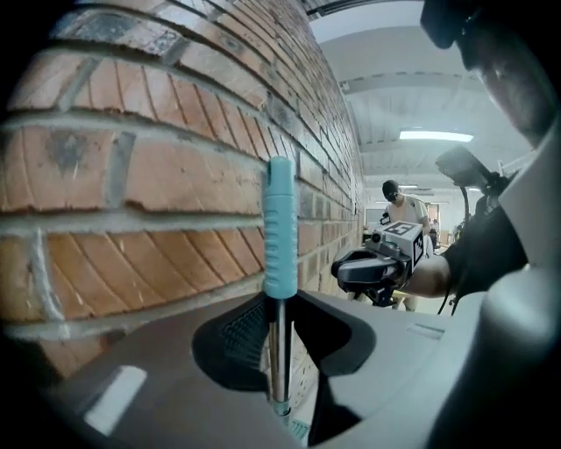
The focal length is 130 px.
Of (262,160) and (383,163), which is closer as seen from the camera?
(262,160)

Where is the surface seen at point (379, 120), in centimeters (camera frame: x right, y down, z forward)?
(158.0, -166.2, 150.2)

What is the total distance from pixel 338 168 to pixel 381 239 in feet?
1.096

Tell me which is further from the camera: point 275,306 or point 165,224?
point 275,306

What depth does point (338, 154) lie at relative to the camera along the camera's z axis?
0.461 m

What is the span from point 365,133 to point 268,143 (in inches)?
112.39

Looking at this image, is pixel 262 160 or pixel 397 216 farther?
pixel 397 216

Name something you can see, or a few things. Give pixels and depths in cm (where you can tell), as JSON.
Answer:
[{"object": "bare metal shaft", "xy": [279, 351]}, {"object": "ceiling light", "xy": [436, 135]}, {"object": "teal grip", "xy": [281, 229], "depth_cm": 9.3}, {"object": "person", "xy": [402, 206], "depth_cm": 110.5}]

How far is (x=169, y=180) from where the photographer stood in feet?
0.216

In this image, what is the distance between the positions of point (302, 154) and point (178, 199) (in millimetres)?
199

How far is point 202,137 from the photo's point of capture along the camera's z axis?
0.079m

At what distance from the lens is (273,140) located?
0.480 feet

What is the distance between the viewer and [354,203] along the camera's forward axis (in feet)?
2.912

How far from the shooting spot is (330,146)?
0.357 metres

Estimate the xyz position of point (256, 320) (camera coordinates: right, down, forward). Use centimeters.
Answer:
(-1.7, 6.7, 7.9)

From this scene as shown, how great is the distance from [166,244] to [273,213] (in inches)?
2.89

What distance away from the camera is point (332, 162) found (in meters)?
0.375

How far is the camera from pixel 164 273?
64 millimetres
